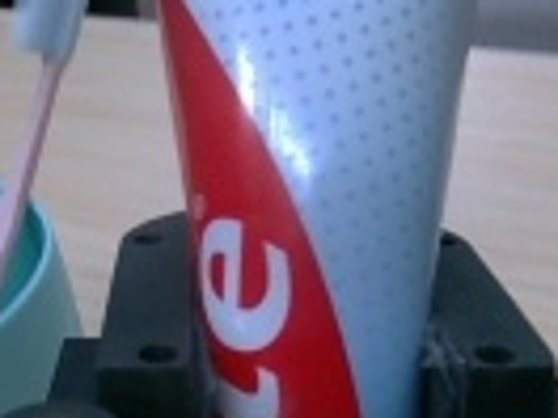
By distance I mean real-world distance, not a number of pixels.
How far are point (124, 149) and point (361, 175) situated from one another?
39.6 cm

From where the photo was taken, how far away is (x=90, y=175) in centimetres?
45.1

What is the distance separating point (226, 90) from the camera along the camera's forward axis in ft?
0.26

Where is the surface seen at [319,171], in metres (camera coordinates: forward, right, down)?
(0.081, 0.003, -0.003)

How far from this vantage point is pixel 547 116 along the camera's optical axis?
1.421ft

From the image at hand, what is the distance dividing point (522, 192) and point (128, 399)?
0.33m

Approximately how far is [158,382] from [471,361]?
0.087ft

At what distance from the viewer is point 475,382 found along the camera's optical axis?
79 millimetres

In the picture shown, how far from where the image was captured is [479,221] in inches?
14.90

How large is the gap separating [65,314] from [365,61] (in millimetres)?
177

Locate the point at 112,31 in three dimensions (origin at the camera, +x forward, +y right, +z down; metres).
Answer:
(0.592, -0.109, -0.115)

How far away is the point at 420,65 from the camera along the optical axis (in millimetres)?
81

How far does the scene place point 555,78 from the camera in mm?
459

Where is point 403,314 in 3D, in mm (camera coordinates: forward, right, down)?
(85, 11, 10)

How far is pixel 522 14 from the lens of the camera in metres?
1.50

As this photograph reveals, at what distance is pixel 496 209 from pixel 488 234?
17 millimetres

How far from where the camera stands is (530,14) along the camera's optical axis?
4.914ft

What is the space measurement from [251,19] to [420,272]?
0.03 meters
